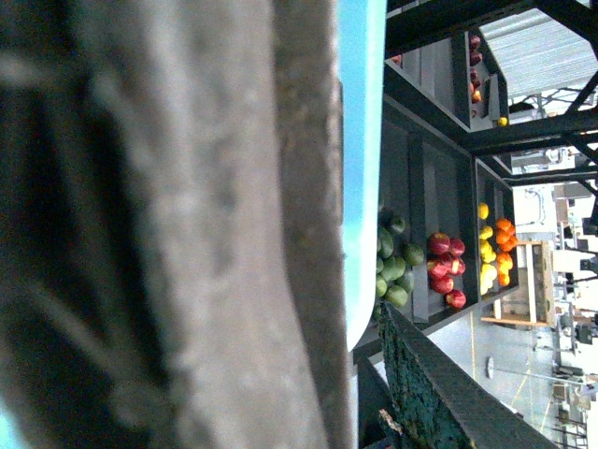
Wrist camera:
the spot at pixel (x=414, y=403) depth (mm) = 77
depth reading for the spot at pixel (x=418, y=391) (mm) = 76
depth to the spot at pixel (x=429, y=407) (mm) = 71
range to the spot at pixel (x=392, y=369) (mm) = 88
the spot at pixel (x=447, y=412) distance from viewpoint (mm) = 64
